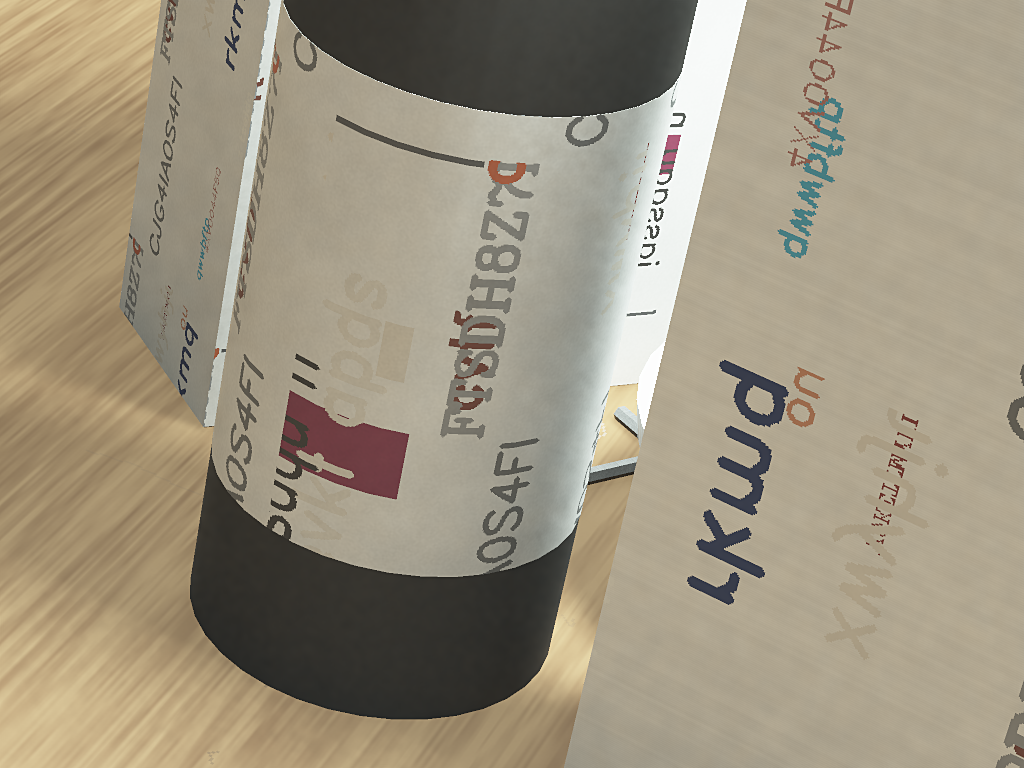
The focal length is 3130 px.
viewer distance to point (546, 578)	72 centimetres
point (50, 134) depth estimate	94 centimetres
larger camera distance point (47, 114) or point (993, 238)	point (47, 114)
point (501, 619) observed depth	71 centimetres
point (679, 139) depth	83 centimetres
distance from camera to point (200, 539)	73 centimetres
